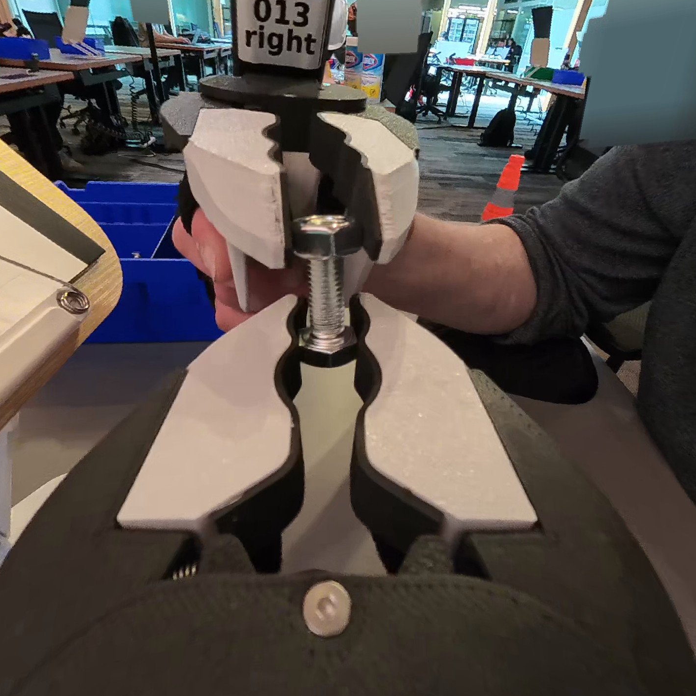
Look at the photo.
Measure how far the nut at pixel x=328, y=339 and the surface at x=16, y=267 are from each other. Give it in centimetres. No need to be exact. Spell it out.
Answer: Fourteen centimetres.
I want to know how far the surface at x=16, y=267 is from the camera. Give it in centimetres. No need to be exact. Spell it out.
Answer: Sixteen centimetres.
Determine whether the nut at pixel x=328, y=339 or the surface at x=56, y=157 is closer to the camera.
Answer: The nut at pixel x=328, y=339.
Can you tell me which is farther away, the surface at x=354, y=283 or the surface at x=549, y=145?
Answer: The surface at x=549, y=145.
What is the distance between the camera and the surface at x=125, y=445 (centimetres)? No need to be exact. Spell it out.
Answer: Seven centimetres.
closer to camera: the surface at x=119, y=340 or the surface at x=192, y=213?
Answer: The surface at x=192, y=213.
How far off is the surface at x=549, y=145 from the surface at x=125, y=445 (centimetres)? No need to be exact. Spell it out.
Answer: Four hundred fifty centimetres.
